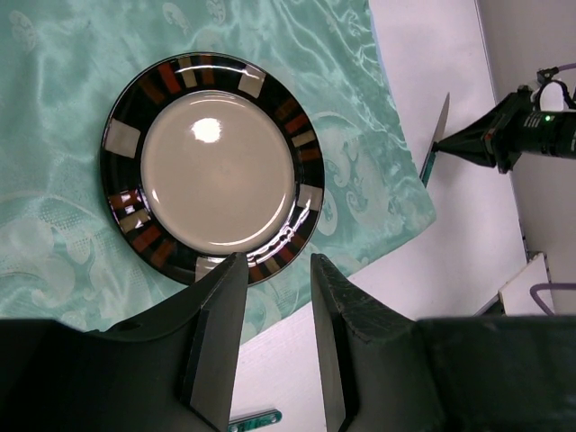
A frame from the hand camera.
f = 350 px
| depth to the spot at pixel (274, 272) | 14.2 inches |
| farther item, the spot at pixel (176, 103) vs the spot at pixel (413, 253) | the spot at pixel (413, 253) |
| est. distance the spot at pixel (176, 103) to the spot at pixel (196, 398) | 11.7 inches |
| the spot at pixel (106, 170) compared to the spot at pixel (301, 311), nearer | the spot at pixel (106, 170) |
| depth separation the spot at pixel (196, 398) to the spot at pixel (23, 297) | 7.3 inches |
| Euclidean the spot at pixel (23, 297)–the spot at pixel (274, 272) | 8.2 inches |
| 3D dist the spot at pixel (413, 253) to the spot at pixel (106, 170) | 16.1 inches |
